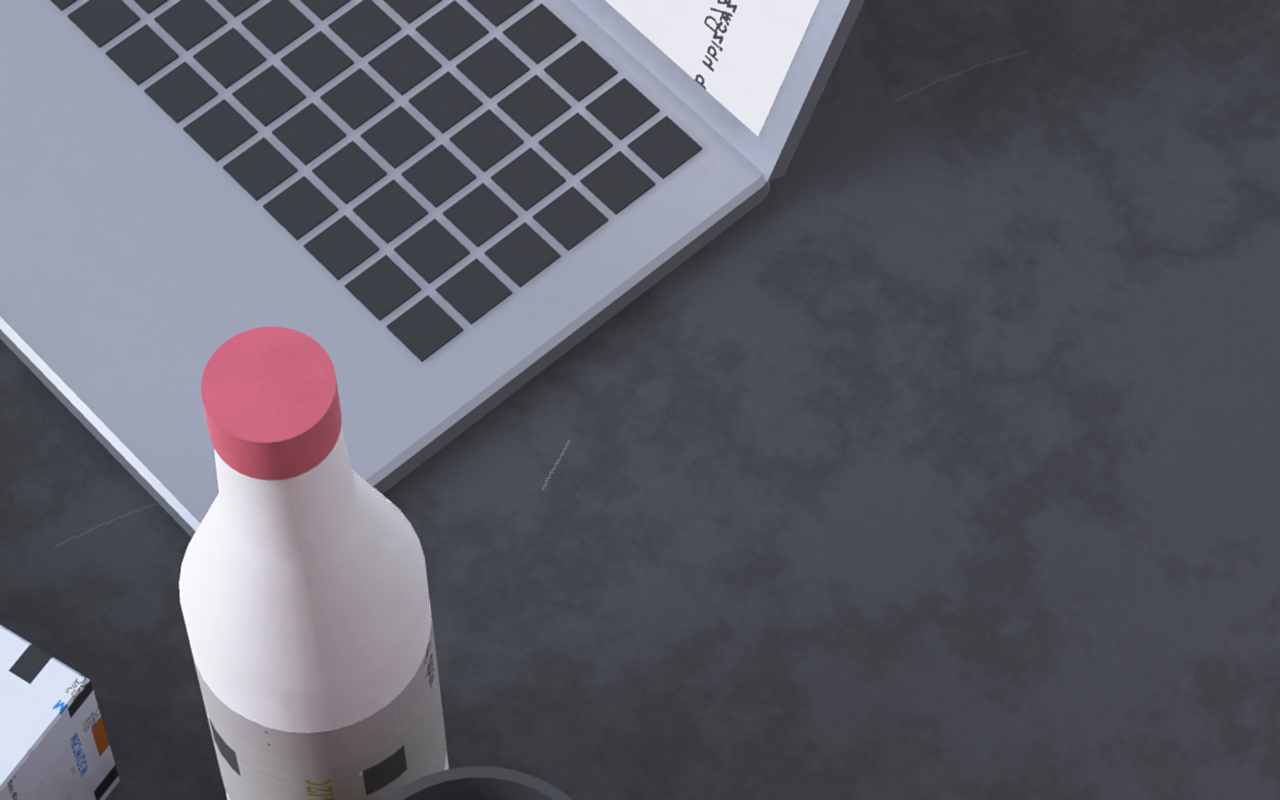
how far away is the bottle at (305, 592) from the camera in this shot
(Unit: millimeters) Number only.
869
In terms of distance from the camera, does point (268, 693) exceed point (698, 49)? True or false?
False
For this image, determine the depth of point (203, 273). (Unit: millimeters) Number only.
1099
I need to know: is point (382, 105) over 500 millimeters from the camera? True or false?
True
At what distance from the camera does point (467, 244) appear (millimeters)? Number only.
1104
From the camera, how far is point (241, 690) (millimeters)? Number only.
897
